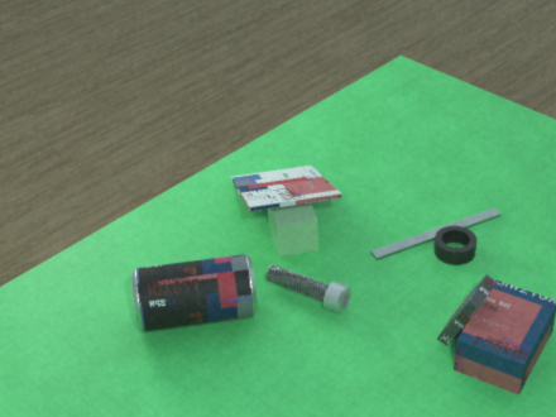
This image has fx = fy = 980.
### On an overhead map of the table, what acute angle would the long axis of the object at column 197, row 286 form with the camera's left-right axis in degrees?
9°

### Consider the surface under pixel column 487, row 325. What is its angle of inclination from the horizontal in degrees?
0°

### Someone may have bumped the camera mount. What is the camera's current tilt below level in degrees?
37°

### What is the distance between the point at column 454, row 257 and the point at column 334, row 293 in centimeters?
15.7 cm

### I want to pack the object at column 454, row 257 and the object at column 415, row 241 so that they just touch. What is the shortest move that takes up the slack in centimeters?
0.5 cm

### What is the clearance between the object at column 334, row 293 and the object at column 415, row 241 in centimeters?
7.5 cm

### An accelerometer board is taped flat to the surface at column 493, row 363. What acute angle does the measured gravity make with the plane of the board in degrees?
0°

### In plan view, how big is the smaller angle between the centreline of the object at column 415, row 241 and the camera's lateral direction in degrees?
26°

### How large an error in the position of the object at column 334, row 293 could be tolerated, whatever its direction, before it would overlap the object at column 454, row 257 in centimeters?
12.3 cm

